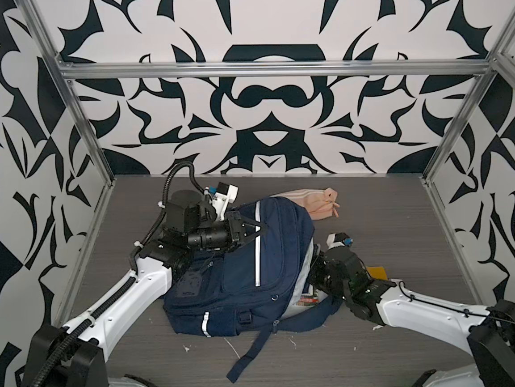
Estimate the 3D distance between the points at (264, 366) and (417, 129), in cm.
89.8
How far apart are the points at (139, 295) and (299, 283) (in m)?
0.368
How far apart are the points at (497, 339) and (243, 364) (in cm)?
55.2
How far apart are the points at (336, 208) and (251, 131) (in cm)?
39.0
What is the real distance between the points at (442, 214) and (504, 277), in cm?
33.3
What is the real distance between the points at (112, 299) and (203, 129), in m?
0.754
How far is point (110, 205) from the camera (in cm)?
119.6
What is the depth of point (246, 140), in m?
1.176
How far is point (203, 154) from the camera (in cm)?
122.0
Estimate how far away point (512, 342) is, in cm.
49.9
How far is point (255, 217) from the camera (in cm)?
77.6
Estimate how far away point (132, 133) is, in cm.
114.5
